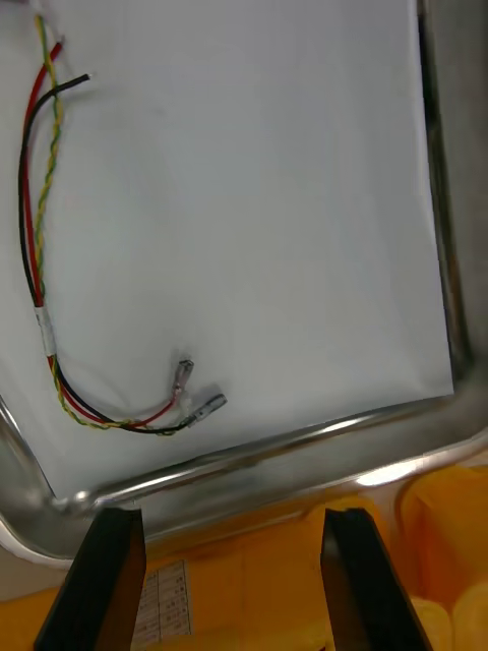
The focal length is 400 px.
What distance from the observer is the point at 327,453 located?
0.650 ft

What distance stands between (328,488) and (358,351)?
0.066m

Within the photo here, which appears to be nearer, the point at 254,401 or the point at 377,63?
the point at 377,63

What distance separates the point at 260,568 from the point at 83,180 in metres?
0.207

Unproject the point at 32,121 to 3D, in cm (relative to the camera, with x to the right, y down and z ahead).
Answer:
(-7.5, -7.5, 14.6)

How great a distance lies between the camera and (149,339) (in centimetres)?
18.3

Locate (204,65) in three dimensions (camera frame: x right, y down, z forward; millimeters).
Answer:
(-11, -95, 145)

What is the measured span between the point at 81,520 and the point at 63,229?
14.7 cm

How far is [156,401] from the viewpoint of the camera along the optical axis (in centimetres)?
19.6

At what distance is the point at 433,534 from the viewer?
0.219m

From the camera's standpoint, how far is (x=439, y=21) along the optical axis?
0.141 metres

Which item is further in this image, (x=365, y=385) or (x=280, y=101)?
(x=365, y=385)

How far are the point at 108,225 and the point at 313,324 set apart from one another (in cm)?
10.0

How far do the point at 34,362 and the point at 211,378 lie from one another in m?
0.082

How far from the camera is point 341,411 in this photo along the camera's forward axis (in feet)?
0.677

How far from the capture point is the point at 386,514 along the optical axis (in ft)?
0.791

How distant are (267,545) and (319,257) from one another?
0.534ft

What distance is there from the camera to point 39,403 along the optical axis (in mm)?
191

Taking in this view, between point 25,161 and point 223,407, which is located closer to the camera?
point 25,161

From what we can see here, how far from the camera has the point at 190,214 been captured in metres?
0.164

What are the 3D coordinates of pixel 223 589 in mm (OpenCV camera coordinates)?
(-6, 137, 206)
